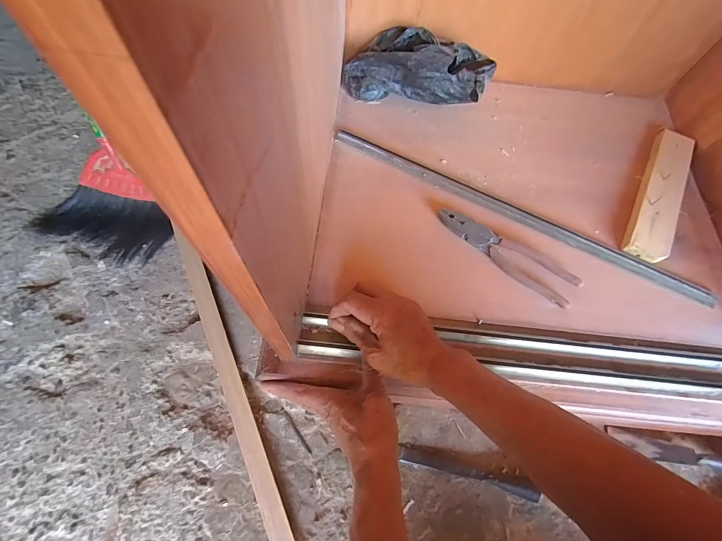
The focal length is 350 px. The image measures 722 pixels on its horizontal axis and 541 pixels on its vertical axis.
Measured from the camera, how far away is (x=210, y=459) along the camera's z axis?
1.561 ft

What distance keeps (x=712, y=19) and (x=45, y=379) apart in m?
1.107

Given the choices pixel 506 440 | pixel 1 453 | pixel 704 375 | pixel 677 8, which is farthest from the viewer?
pixel 677 8

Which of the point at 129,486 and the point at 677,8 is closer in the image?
the point at 129,486

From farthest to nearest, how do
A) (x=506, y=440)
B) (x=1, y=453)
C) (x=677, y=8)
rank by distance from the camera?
1. (x=677, y=8)
2. (x=1, y=453)
3. (x=506, y=440)

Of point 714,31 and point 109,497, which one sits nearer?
point 109,497

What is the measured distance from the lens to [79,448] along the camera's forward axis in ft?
1.537

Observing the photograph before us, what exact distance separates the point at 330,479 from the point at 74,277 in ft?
1.705

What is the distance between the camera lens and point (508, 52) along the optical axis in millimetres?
571

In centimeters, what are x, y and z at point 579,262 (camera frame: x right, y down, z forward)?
(28.8, -1.1, 46.3)

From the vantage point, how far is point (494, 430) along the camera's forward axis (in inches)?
12.19

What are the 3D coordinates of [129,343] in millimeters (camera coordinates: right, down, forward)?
(-352, 112, 528)

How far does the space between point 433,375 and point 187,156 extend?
0.293 meters

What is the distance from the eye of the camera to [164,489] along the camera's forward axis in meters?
0.452

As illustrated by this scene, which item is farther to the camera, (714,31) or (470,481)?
(714,31)

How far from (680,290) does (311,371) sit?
48.6 cm

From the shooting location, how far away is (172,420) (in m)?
0.490

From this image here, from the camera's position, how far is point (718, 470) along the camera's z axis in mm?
495

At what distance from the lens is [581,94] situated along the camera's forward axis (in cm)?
61.7

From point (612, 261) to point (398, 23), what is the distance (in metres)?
0.475

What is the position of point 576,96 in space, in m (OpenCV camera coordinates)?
(0.378, -0.306, 0.614)

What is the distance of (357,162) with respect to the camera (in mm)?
521

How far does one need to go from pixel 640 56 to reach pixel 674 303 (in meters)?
0.402
